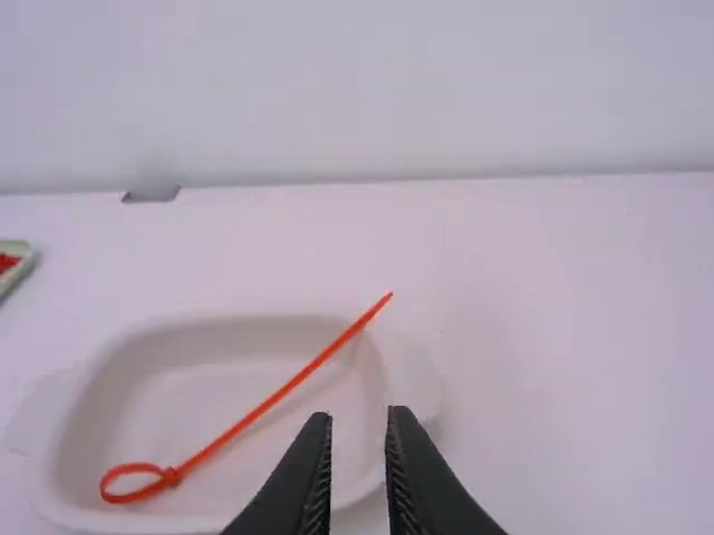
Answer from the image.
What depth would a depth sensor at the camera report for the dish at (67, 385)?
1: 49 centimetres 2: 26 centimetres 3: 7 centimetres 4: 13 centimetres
2
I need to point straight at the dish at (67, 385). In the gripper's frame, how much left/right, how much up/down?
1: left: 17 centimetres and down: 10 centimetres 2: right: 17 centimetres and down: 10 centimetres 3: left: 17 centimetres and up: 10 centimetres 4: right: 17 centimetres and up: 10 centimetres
1
